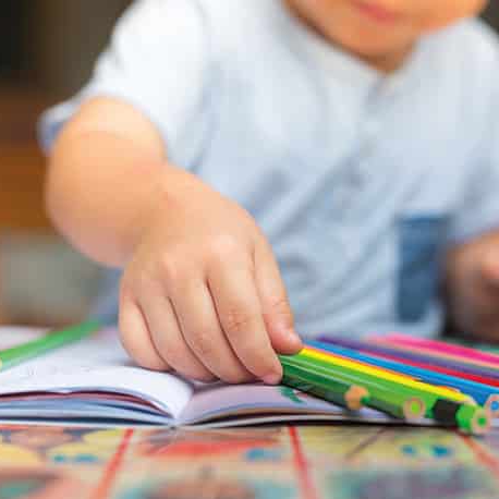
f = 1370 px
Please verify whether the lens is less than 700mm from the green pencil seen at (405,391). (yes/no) yes
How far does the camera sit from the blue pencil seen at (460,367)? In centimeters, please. 56.9
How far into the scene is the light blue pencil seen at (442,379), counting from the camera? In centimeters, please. 52.7
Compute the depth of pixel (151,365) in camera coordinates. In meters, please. 0.555
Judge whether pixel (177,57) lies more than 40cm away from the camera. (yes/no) yes
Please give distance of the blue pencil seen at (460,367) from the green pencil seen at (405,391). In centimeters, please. 8.4
